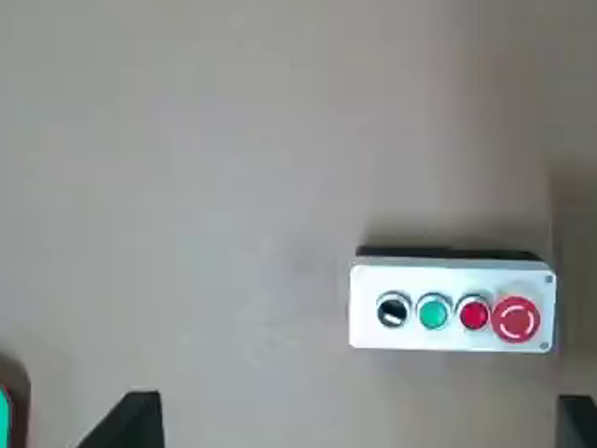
Query: Are the gripper fingertips closer than 70 cm to the control box @ [451, 309]?
Result: Yes
